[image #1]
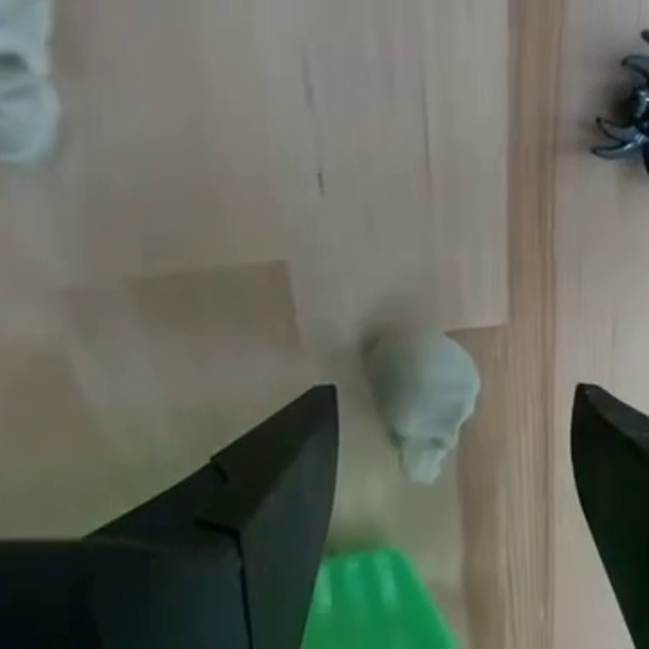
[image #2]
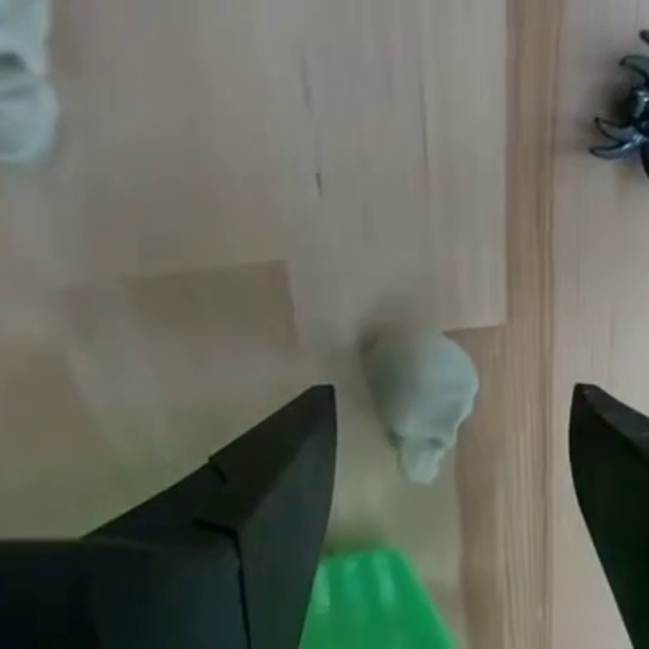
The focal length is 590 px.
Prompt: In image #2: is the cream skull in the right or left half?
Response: right

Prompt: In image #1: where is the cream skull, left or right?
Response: right

